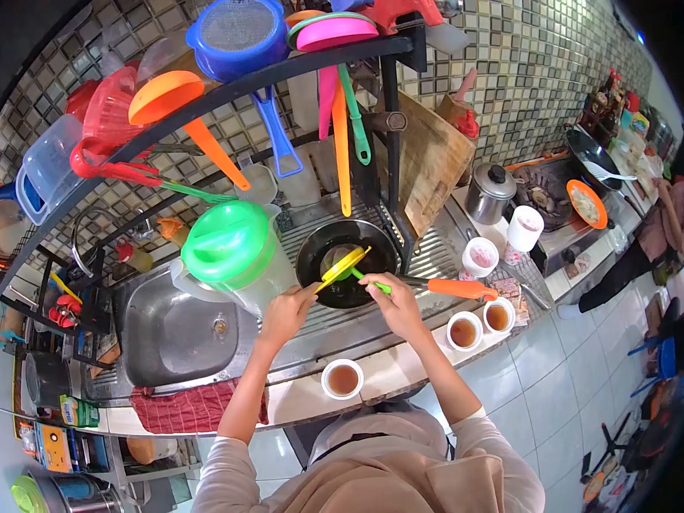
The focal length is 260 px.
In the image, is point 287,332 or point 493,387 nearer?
point 287,332

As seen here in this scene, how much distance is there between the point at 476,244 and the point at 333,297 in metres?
0.323

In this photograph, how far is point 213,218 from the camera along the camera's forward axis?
0.385 meters

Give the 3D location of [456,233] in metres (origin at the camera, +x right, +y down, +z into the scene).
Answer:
(0.290, -0.059, 0.615)

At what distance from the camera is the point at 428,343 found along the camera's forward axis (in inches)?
14.86

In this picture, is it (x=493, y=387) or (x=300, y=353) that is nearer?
(x=300, y=353)

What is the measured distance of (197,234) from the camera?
1.259 ft

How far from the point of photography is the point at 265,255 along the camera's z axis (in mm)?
394

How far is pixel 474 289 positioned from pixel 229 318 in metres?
0.668

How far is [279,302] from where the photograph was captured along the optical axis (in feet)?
1.375

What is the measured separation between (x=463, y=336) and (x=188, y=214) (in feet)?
2.570

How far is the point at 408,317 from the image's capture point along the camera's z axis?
38.2 centimetres

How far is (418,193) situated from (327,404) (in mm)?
436

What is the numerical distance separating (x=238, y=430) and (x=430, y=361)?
0.323m

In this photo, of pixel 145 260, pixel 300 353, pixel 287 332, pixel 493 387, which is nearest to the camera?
pixel 287 332

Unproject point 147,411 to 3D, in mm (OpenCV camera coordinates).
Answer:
(-495, 412, 455)

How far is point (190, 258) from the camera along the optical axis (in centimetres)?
37.6

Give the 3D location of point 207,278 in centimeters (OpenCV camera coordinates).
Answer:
(-21.1, 3.4, 37.6)

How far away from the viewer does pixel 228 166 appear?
0.278 m

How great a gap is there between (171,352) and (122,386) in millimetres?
216

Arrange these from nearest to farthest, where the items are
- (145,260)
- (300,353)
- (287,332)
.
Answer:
(287,332)
(300,353)
(145,260)

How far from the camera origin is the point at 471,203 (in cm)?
60.9
